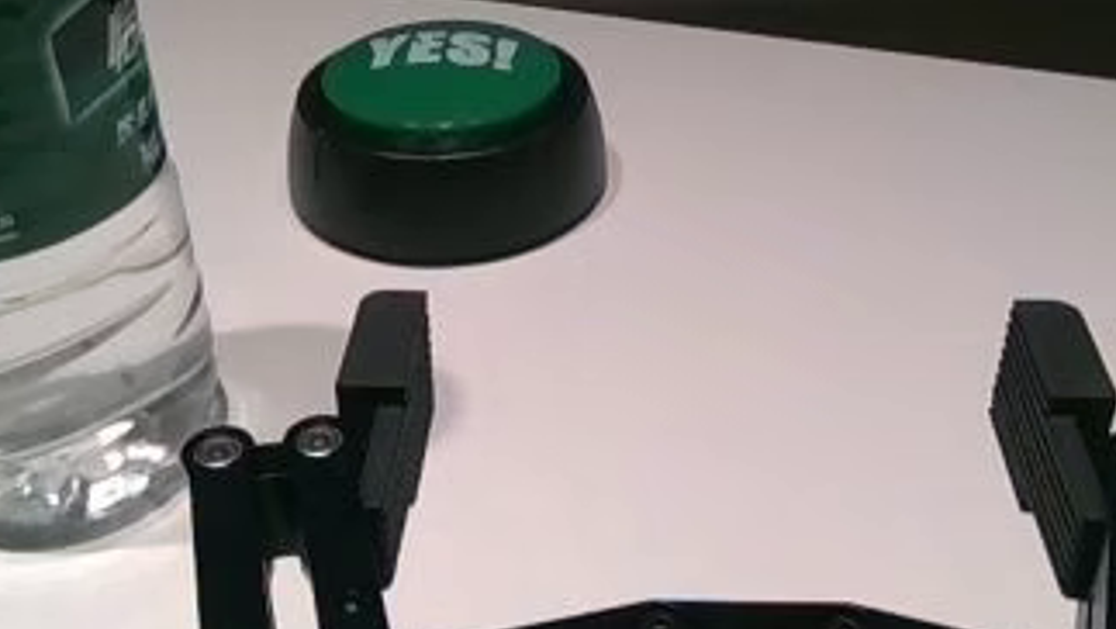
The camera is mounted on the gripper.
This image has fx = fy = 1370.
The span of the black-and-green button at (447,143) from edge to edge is 81 millimetres.
